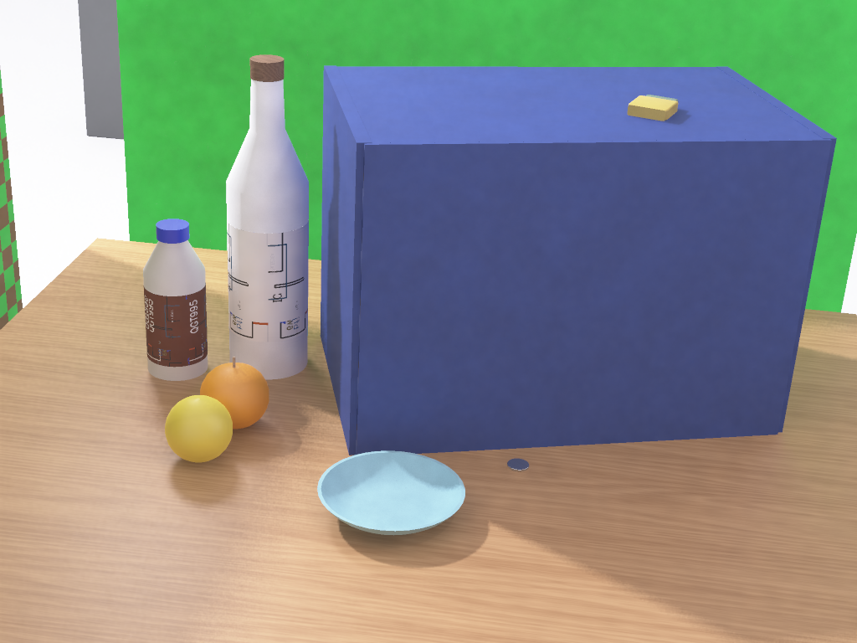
Let me know the depth of the plug at pixel column 653, row 107.
[A] 1111 millimetres [B] 3434 millimetres [C] 1953 millimetres
[A]
Let me know the depth of the coin at pixel column 518, row 465.
[A] 2187 millimetres [B] 4247 millimetres [C] 1126 millimetres [D] 580 millimetres
[C]
Let me know the depth of the bottle at pixel column 175, row 306.
[A] 5642 millimetres [B] 2610 millimetres [C] 12197 millimetres [D] 1207 millimetres
[D]
Let me know the depth of the ball at pixel column 198, row 429.
[A] 1779 millimetres [B] 1077 millimetres
[B]
